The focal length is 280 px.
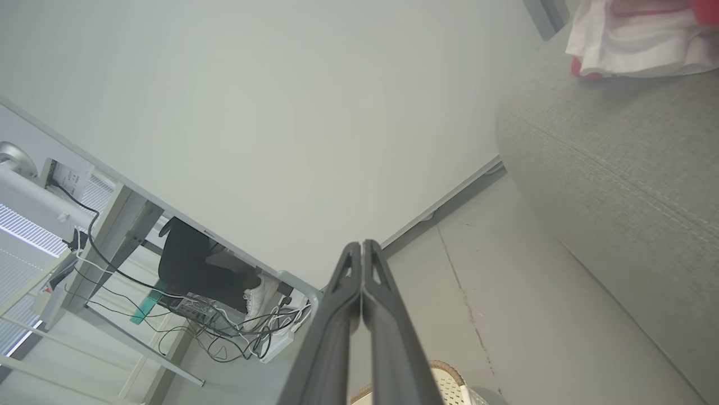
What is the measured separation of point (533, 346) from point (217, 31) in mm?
810

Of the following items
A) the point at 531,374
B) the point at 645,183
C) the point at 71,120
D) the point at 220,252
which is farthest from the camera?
the point at 220,252

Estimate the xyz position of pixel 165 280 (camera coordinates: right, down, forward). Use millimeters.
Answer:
(-816, 335, 1166)

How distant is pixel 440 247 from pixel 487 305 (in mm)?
224

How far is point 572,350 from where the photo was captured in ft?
1.341

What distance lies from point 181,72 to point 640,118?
2.353ft

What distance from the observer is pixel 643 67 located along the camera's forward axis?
18.7 centimetres

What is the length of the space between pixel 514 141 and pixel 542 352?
0.341 meters

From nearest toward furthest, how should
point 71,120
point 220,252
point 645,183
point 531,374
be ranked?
point 645,183
point 531,374
point 71,120
point 220,252

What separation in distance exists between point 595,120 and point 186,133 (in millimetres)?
732

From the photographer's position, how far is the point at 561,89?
0.935 feet

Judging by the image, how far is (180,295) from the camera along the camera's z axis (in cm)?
120.4

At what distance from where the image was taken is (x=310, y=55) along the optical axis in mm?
575

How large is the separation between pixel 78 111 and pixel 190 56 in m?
0.294

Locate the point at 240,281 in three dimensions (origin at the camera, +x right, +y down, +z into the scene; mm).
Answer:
(-589, 401, 1399)

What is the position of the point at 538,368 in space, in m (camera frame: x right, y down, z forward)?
(0.286, 0.261, 0.426)

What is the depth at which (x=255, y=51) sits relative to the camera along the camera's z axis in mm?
560

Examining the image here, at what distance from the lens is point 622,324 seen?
0.382 meters

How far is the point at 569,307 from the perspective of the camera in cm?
44.7

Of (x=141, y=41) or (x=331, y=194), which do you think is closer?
(x=141, y=41)

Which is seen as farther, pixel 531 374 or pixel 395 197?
pixel 395 197

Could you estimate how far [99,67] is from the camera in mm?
547

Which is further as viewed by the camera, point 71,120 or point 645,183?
point 71,120
